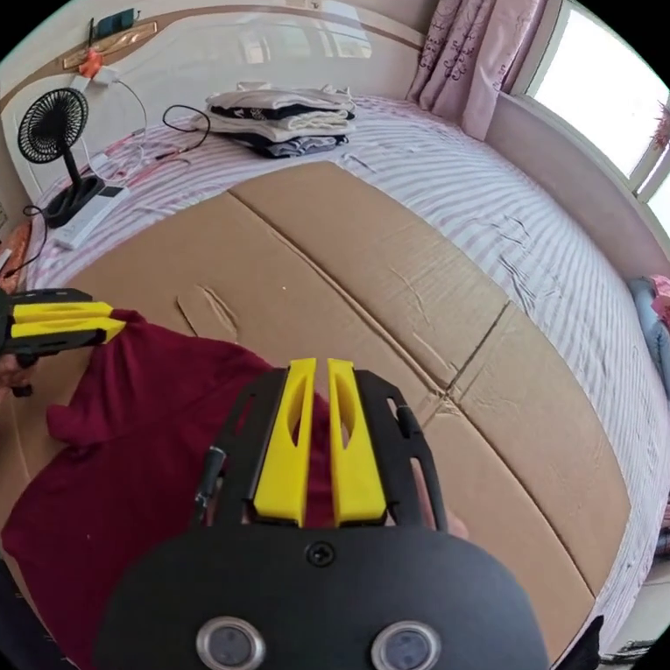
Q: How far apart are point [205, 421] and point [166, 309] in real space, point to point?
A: 17.0 centimetres
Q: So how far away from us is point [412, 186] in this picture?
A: 60.3 centimetres
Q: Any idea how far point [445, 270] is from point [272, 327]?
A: 31.6 centimetres
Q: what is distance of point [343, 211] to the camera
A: 44.8 centimetres
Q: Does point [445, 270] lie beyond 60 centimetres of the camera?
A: no
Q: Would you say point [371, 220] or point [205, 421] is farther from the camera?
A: point [371, 220]
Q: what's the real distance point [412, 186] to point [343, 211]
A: 30.3 centimetres
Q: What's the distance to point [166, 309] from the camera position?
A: 28.8 centimetres
